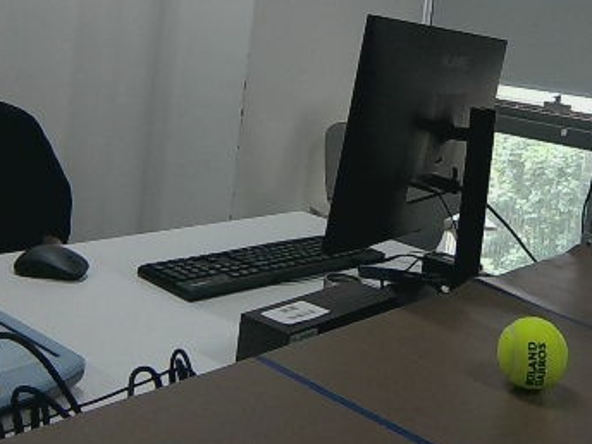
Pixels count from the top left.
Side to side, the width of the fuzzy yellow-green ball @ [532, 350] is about 7cm.
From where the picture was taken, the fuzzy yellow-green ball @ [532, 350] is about 77cm away.
